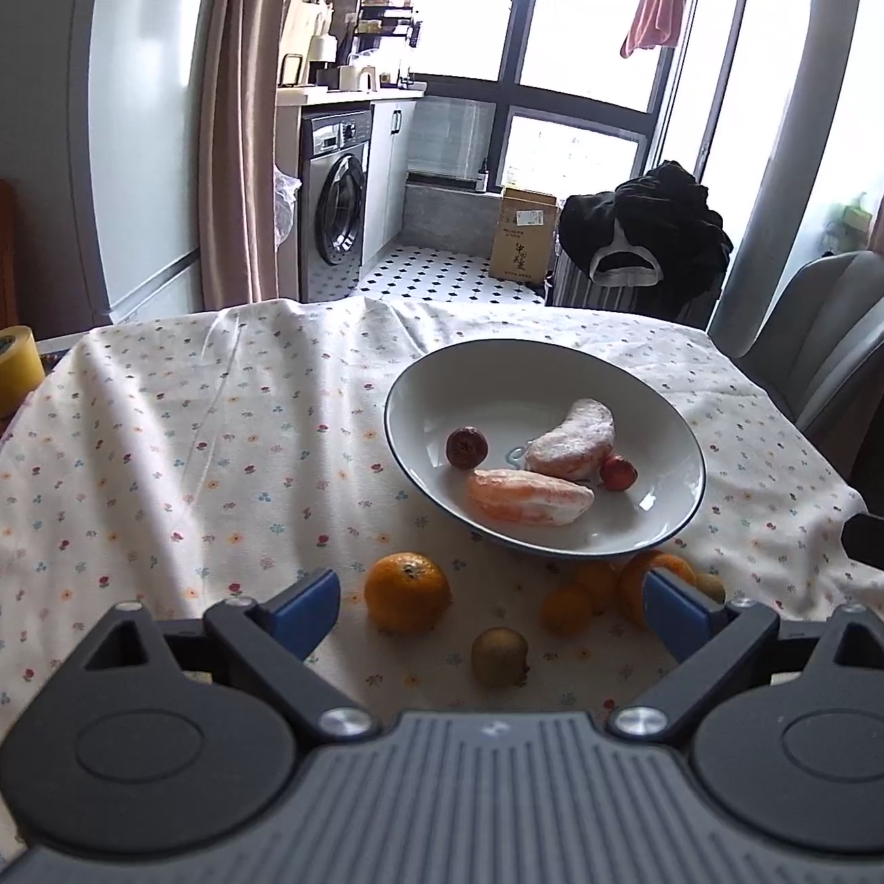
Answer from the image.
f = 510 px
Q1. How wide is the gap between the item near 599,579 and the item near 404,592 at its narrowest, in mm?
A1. 69

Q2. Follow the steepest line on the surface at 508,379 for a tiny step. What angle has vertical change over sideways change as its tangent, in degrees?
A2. 37

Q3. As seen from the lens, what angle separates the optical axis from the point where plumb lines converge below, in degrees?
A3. 50

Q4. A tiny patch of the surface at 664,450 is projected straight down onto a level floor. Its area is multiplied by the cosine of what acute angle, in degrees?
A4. 41

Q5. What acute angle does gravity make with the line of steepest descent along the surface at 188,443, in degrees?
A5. 90

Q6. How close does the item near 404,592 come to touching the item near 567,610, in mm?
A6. 47

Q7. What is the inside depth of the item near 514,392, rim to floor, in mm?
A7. 33

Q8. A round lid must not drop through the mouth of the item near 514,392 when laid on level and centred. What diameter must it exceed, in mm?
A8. 194

